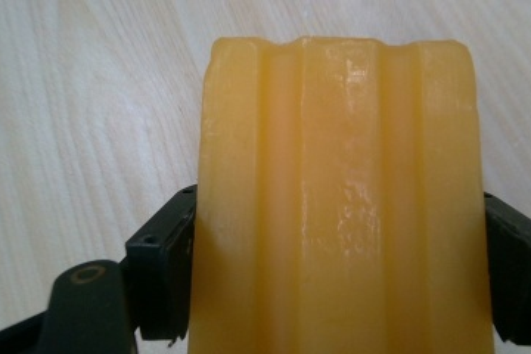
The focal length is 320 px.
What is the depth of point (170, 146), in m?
0.114
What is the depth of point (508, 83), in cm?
11.7
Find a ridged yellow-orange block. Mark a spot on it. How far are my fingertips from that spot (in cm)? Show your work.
Where the fingertips would meet: at (324, 195), depth ≈ 11.2 cm
Ridged yellow-orange block: at (339, 266), depth ≈ 7.1 cm
Ahead = object depth − fingertip depth = 7.1 − 11.2 = -4.1 cm
Right of the fingertips ≈ 0.0 cm
Down from the fingertips ≈ 1.3 cm
Total distance = √(ahead² + right² + down²) = √((-4.1)² + 0.0² + 1.3²) = 4.3 cm
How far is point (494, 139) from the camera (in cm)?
11.5
